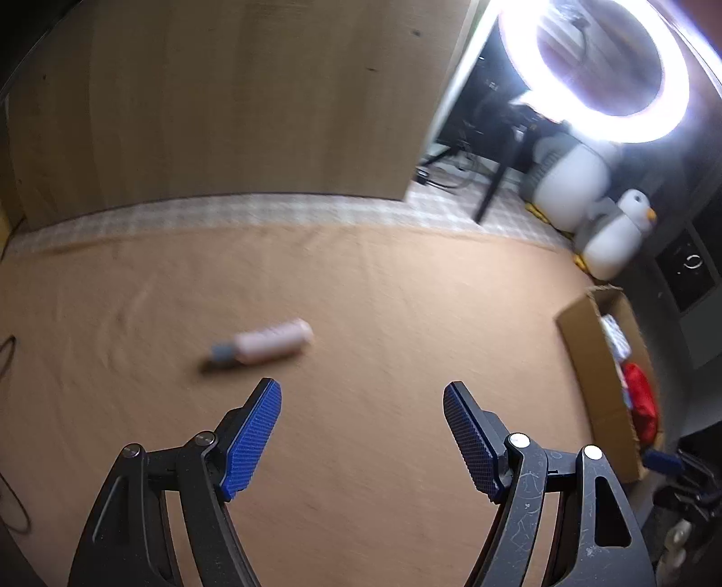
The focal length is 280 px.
What's the distance from my viewpoint to the point at x=164, y=336, in cm?
17.3 cm

hey which is further back, the point at x=465, y=371 or the point at x=274, y=515
The point at x=465, y=371

Which one is farther, camera-wise: the point at x=426, y=469 or the point at x=138, y=229?
The point at x=138, y=229

Is the separation between the point at x=362, y=138 and the camera under 20 cm? True or false?
False

What distance separates the point at x=350, y=325 from the camera, in cm?
22.2 cm

How far apart are the point at x=465, y=371 and the point at x=426, y=469 in real space, point to point, in cm?
9.3 cm

